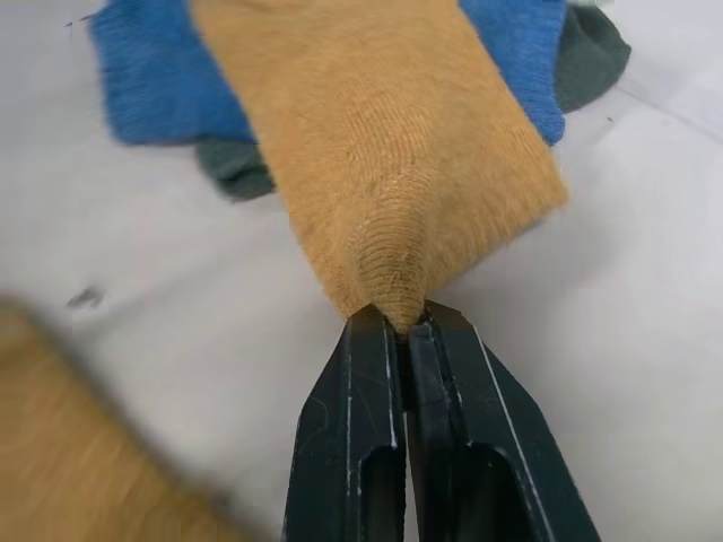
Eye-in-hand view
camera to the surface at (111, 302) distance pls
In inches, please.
Estimated at 4.7 inches.

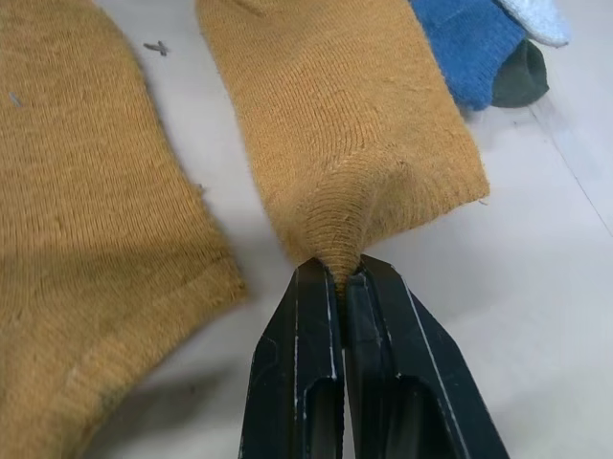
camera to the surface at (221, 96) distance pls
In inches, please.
Estimated at 5.6 inches.

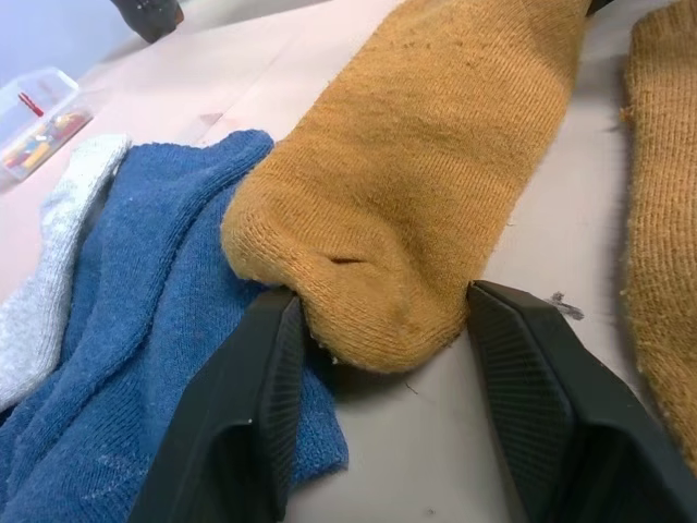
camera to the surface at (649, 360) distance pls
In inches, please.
Estimated at 2.8 inches.

